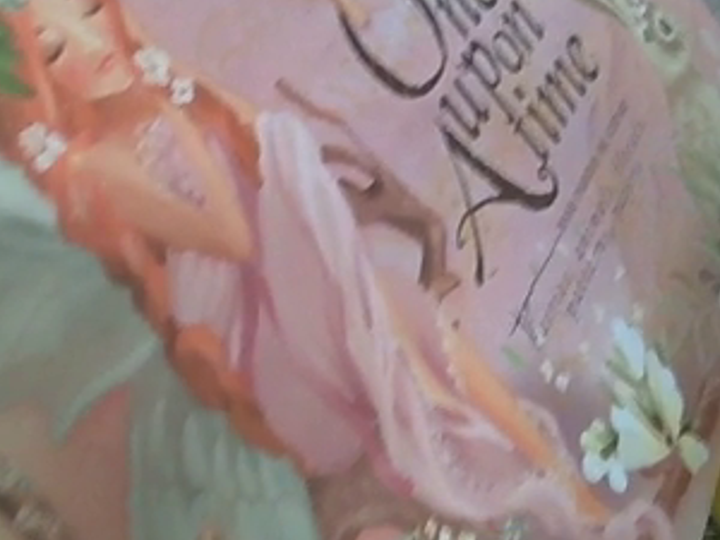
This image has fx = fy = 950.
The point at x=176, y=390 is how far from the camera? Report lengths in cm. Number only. 11.8
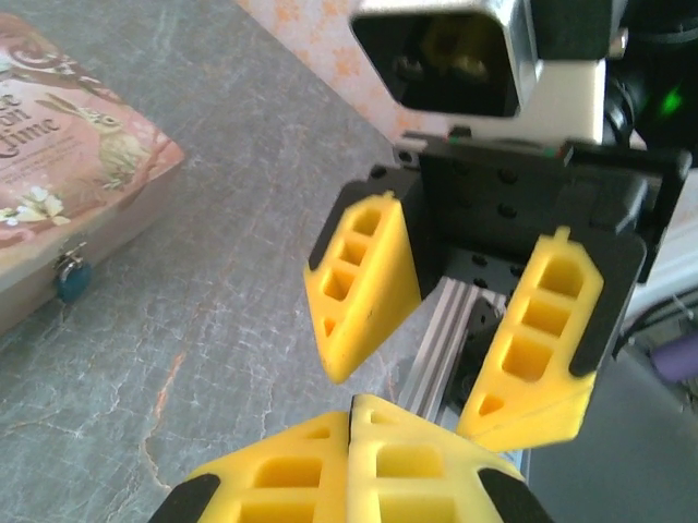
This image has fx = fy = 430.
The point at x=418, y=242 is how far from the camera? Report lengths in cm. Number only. 16.7
